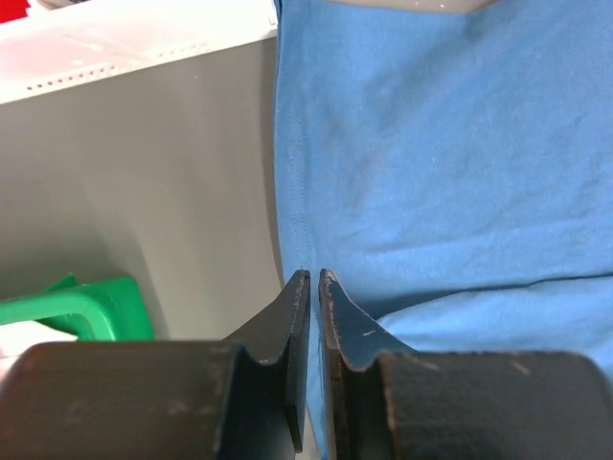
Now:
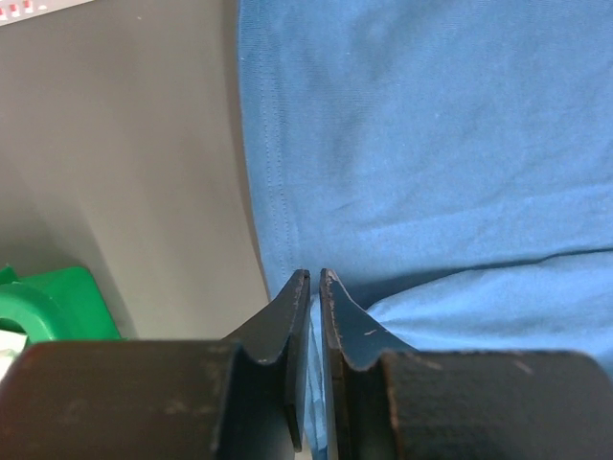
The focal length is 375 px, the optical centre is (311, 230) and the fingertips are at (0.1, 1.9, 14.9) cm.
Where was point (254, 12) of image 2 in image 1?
[288, 75]
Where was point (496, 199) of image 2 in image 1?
[488, 230]
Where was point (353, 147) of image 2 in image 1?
[364, 183]
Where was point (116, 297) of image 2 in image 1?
[156, 305]
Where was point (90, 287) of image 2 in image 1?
[136, 296]
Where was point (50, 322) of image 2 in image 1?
[111, 320]
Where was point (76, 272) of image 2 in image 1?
[125, 282]
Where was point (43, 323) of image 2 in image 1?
[106, 320]
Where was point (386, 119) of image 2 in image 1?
[391, 162]
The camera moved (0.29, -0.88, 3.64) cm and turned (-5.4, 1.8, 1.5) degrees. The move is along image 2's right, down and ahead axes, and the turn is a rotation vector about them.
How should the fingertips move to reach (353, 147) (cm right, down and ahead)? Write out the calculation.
In image 1: (364, 183)
Lens distortion: small
With the camera's turn undone = (364, 183) rotated by (5.4, -1.8, -1.5) degrees = (351, 146)
Shift in x = 351 − 353 = -2 px, too small to triangulate
Estimated depth ≈ 19.7 cm
Right of the camera = (x − centre x) × depth ÷ focal length = (353 − 311) × 19.7 ÷ 375 = 2.2 cm
Down from the camera = (y − centre y) × depth ÷ focal length = (147 − 230) × 19.7 ÷ 375 = -4.4 cm
Offset = (right, down, depth) − fingertips = (2.2, -4.4, 19.7) − (0.1, 1.9, 14.9) = (2.1, -6.3, 4.8) cm
Would the fingertips close on that exact spot? no
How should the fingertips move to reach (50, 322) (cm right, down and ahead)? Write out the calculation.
In image 1: (111, 320)
Lens distortion: small
With the camera's turn undone = (111, 320) rotated by (5.4, -1.8, -1.5) degrees = (102, 290)
Shift in x = 102 − 50 = 52 px
Pixels from centre = 102 − 311 = -209 px
Depth = (focal length × move right − pixels from centre × move ahead) ÷ shift = (375 × 0.29 − (-209) × 3.64) ÷ 52 = (108.75 − (-760.76)) ÷ 52 = 869.51 ÷ 52 = 16.7 cm
Right of the camera ≈ -11.8 cm
Down from the camera ≈ 4.1 cm
Offset = (right, down, depth) − fingertips = (-11.8, 4.1, 16.7) − (0.1, 1.9, 14.9) = (-11.9, 2.2, 1.8) cm
Would the fingertips close on that exact spot? no
